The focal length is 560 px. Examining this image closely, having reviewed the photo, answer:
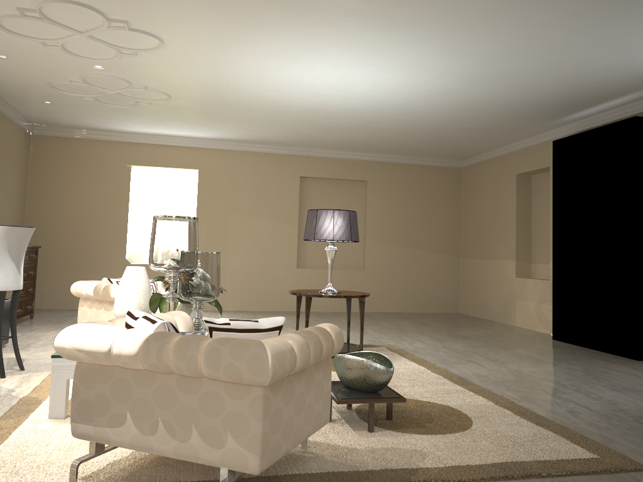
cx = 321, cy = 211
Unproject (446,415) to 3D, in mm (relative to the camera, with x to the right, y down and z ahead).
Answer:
(645, 1056, 2876)

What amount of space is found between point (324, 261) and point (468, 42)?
4.80 meters

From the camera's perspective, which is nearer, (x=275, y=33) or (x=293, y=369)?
(x=293, y=369)

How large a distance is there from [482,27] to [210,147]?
16.0 feet

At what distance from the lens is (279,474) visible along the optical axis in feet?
6.67

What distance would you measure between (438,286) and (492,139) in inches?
98.9

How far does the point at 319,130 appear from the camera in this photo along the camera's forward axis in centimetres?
695

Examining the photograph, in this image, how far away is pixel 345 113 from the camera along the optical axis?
20.0ft

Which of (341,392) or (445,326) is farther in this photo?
(445,326)

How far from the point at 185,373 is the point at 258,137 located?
5.98 m

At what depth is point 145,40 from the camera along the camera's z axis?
4.16 m

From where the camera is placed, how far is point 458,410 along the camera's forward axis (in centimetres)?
298

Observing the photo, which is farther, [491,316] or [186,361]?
[491,316]

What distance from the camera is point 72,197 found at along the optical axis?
737 centimetres

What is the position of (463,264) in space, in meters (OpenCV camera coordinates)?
(2.17, 0.82, 8.50)

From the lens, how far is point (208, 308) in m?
7.67

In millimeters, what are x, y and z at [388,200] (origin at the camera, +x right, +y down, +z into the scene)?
(1007, -161, 8376)

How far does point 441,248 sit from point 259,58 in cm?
501

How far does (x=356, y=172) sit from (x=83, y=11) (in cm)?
511

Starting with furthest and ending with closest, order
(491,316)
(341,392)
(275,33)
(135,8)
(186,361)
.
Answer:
(491,316)
(275,33)
(135,8)
(341,392)
(186,361)

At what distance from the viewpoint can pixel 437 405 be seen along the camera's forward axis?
3061 millimetres

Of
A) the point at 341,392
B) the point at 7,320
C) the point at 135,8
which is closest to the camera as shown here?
the point at 341,392

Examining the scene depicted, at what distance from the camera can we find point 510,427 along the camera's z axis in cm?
272
